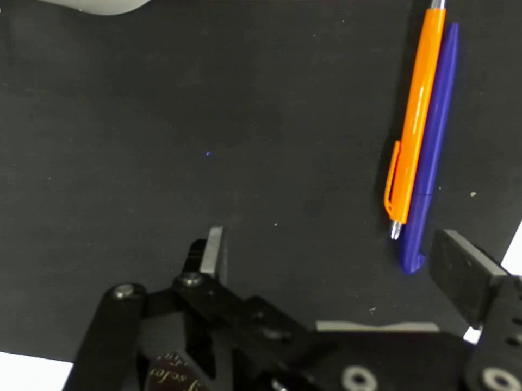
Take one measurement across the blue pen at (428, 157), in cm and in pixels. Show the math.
Real size ≈ 13.9 cm
Endpoints: (409, 273), (450, 25)
Size in the image = sqrt((450 - 409)^2 + (273 - 25)^2) = 251 px
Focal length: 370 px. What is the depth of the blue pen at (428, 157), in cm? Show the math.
Depth = focal length * real size / size in the image = 370 * 13.9 / 251 = 20.5 cm
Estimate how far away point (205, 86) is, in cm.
20.0
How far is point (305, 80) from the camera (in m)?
0.20
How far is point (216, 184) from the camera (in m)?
0.22
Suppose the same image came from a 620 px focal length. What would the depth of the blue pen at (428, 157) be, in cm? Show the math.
Depth = focal length * real size / size in the image = 620 * 13.9 / 251 = 34.3 cm
